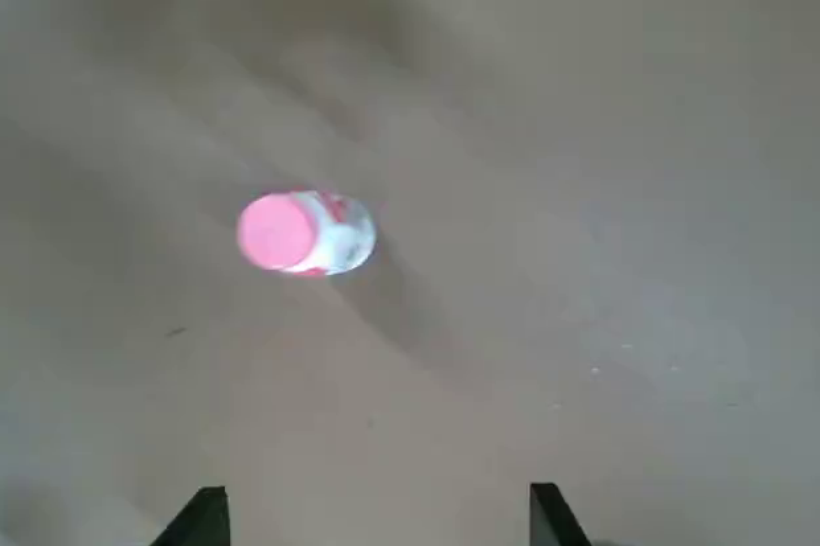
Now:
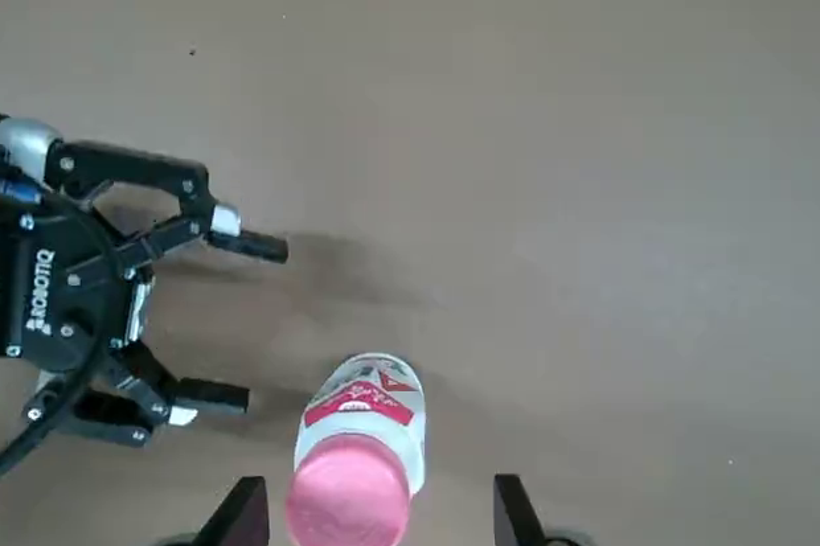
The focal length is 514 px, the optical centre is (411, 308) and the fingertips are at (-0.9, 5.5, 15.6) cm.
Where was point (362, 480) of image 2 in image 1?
[291, 221]
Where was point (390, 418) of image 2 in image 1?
[330, 210]
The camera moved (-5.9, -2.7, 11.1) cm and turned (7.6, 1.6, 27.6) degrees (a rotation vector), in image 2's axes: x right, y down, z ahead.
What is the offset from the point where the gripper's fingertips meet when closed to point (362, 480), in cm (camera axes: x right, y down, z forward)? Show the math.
Same point in image 1: (291, 221)
Lens distortion: small
With the camera's turn undone = (291, 221) rotated by (-7.6, -1.6, -27.6) degrees = (266, 356)
Shift in y = 356 - 480 = -124 px
Pixels from centre = 356 - 308 = 48 px
Depth = (focal length * move down - pixels from centre * move ahead) / shift = (514 * (-2.7) - 48 * 11.1) / (-124) = (-1387.8 - 532.8) / (-124) = -1920.6 / (-124) = 15.5 cm
Right of the camera = (x - centre x) * depth / focal length = (362 - 411) * 15.5 / 514 = -1.5 cm
Down from the camera = (y - centre y) * depth / focal length = (480 - 308) * 15.5 / 514 = 5.2 cm
Offset = (right, down, depth) - fingertips = (-1.5, 5.2, 15.5) - (-0.9, 5.5, 15.6) = (-0.6, -0.3, -0.1) cm
Between the fingers? yes
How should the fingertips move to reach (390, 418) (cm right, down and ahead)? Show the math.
Same point in image 1: (330, 210)
Lens distortion: small
With the camera's turn undone = (330, 210) rotated by (-7.6, -1.6, -27.6) degrees = (297, 328)
Shift in x = 297 - 390 = -93 px
Pixels from centre = 297 - 411 = -114 px
Depth = (focal length * move right - pixels from centre * move ahead) / shift = (514 * (-5.9) - (-114) * 11.1) / (-93) = (-3032.6 - (-1265.4)) / (-93) = -1767.2 / (-93) = 19.0 cm
Right of the camera = (x - centre x) * depth / focal length = (390 - 411) * 19.0 / 514 = -0.8 cm
Down from the camera = (y - centre y) * depth / focal length = (418 - 308) * 19.0 / 514 = 4.1 cm
Offset = (right, down, depth) - fingertips = (-0.8, 4.1, 19.0) - (-0.9, 5.5, 15.6) = (0.1, -1.4, 3.4) cm
Between the fingers? no
